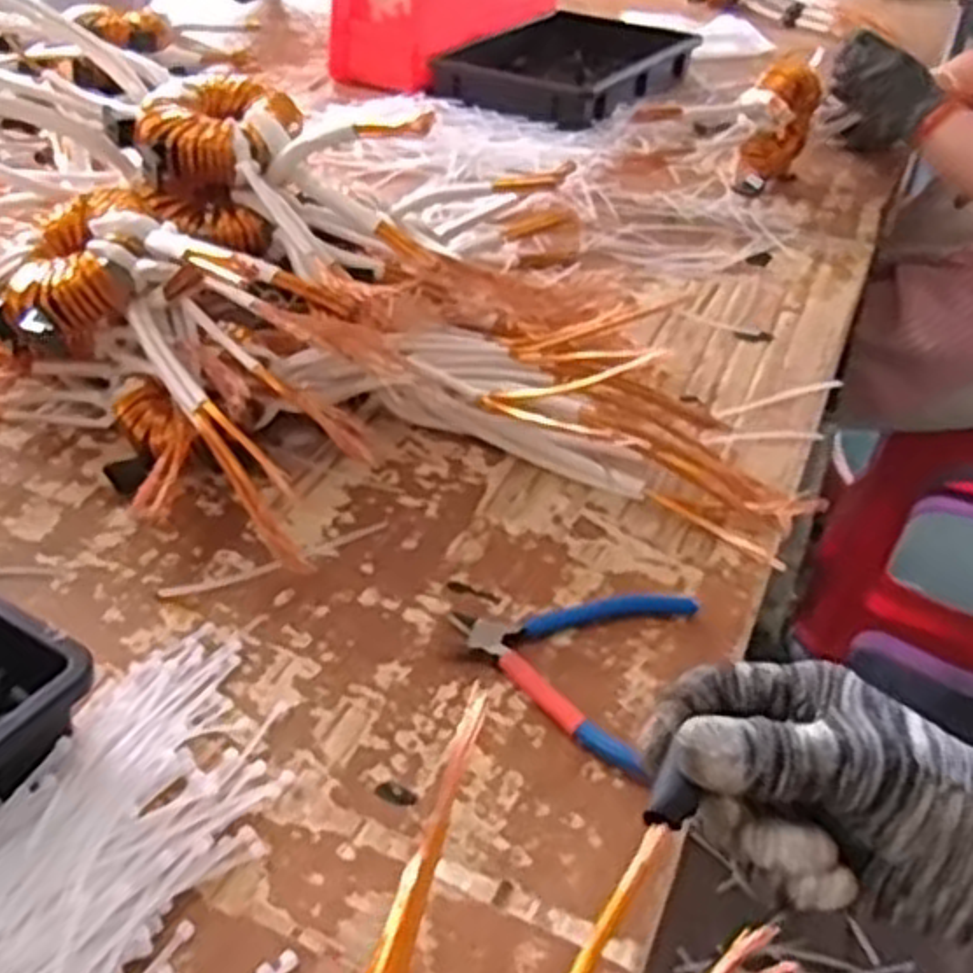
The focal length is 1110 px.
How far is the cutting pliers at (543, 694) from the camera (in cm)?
63.1
